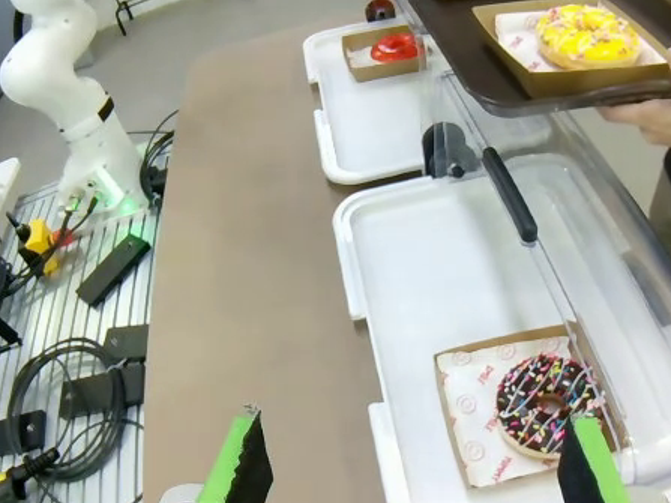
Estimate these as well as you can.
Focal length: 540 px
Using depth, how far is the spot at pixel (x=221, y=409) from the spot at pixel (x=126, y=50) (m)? 3.108
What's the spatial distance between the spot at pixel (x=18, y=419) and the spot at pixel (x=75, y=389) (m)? 0.115
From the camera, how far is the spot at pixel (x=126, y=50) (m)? 3.047
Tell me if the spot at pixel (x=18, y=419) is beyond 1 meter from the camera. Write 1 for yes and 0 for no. 0
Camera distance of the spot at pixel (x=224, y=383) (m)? 0.548
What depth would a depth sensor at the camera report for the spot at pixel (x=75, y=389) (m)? 0.749
